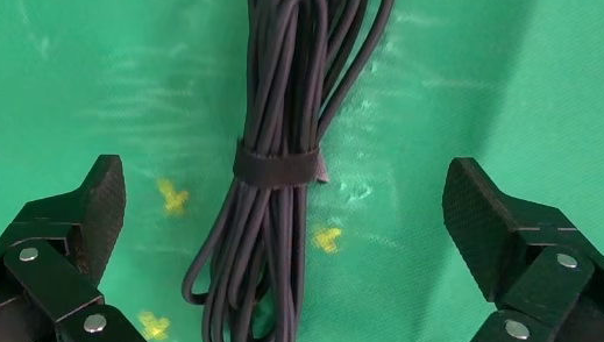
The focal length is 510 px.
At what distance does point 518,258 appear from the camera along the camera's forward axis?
123mm

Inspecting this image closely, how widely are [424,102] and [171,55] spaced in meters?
0.097

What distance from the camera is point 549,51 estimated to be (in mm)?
187

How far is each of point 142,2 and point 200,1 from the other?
2.2 cm

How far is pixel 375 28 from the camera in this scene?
178 mm

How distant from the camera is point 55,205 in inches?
4.79

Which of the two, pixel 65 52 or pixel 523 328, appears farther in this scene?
pixel 65 52

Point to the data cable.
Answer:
(292, 145)

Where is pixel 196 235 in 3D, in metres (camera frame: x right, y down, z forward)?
(-0.044, 0.026, 0.207)

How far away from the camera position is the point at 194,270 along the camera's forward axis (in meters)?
0.197

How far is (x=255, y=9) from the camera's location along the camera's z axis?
0.559 feet

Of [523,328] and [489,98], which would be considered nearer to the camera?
[523,328]

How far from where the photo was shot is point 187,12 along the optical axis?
0.598ft

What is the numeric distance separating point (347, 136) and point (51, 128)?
0.117 meters

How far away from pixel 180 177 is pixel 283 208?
4.7 cm

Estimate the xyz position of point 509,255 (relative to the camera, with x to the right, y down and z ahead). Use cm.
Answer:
(4.9, 2.0, 12.6)

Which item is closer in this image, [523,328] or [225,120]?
[523,328]

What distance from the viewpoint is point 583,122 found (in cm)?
19.4
